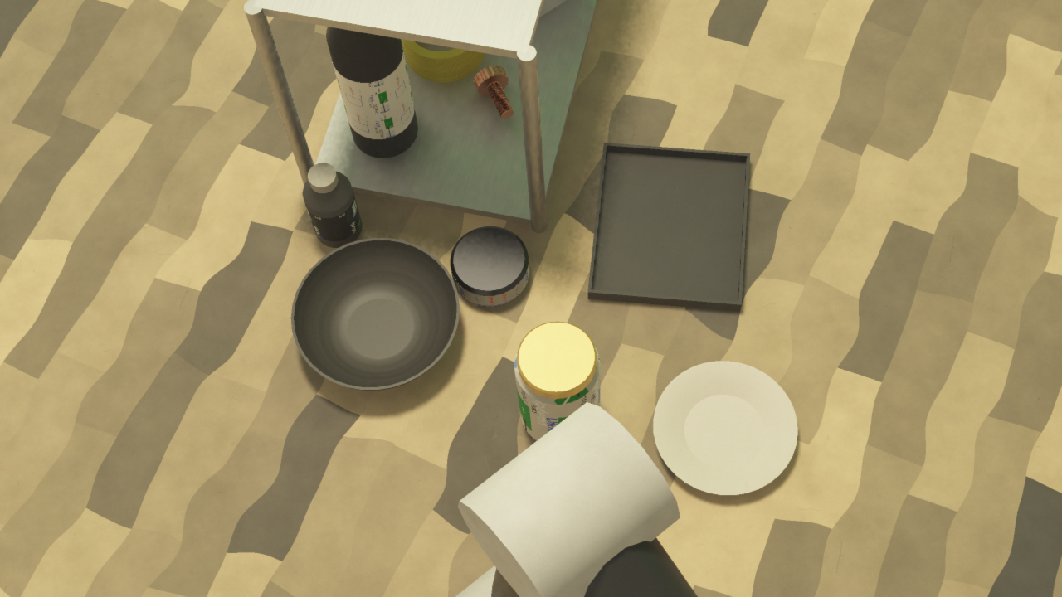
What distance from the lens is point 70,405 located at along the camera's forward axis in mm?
1611

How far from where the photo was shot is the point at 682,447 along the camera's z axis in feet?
5.10

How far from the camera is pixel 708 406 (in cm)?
157.7

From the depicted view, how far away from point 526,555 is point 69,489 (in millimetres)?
800

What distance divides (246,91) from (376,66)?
10.99 inches

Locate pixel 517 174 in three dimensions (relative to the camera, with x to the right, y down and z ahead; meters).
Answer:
(-0.015, -0.140, 1.702)

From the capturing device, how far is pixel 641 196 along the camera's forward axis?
5.556 feet

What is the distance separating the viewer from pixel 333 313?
1638 millimetres

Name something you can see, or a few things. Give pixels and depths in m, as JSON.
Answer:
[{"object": "tray", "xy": [670, 227], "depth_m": 1.674}, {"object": "bowl", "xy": [375, 313], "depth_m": 1.640}]

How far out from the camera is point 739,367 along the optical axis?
158.2 cm

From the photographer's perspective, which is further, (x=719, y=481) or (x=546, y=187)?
(x=546, y=187)

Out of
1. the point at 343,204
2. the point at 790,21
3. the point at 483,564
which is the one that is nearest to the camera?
the point at 483,564

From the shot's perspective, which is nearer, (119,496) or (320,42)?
(119,496)

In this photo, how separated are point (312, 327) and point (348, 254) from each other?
88mm

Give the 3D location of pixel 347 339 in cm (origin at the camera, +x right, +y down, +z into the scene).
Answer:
(-19.8, 4.4, 162.8)

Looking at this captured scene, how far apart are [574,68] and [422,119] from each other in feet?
0.62

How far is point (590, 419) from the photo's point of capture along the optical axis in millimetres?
971

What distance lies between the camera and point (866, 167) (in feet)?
5.58
